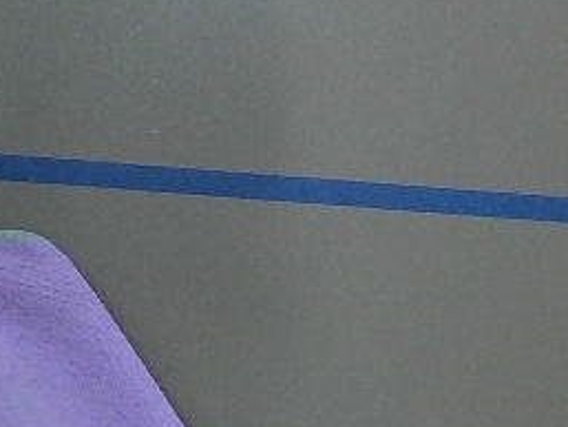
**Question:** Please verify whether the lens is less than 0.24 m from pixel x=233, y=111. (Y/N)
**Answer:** N

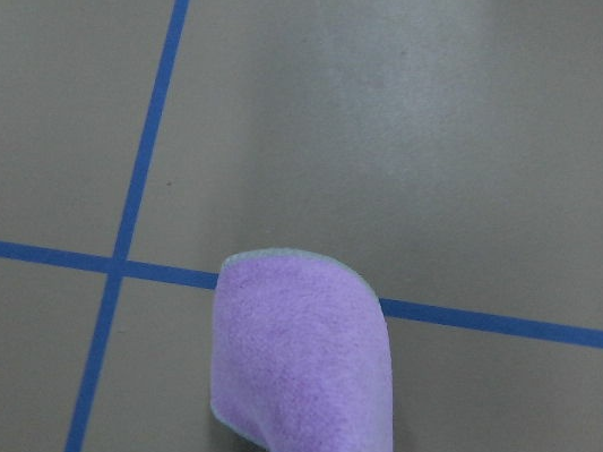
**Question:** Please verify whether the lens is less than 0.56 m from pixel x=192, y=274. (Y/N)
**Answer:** Y

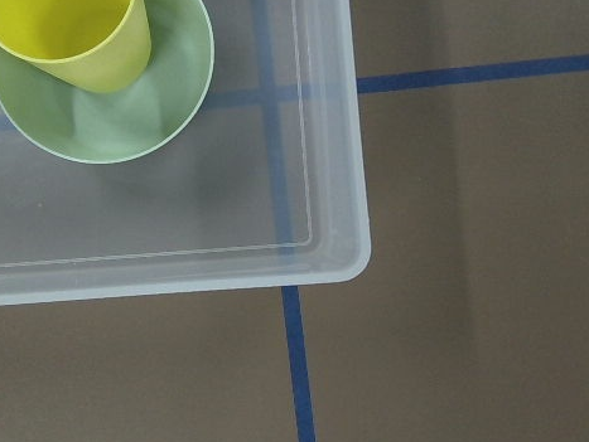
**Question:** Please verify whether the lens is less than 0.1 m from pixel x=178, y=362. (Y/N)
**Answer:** N

